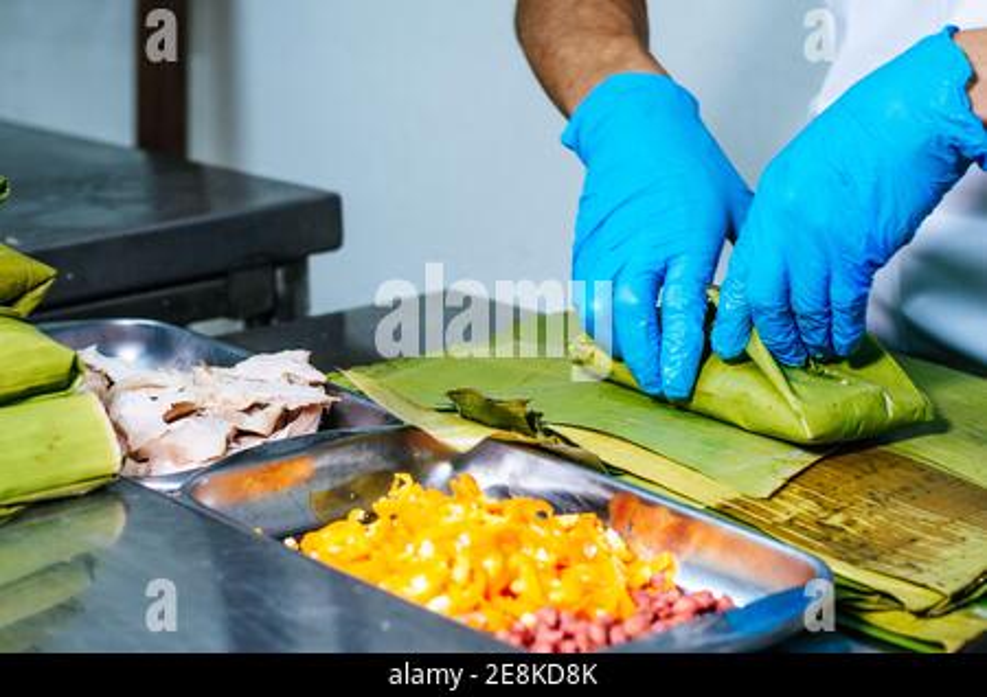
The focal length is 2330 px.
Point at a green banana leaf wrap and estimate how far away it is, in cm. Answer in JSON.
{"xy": [790, 395], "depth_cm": 123.8}
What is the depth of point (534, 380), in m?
1.36
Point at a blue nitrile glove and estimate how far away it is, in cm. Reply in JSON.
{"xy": [650, 224], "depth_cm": 132.0}
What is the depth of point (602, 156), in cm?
139.6
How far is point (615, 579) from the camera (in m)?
1.06
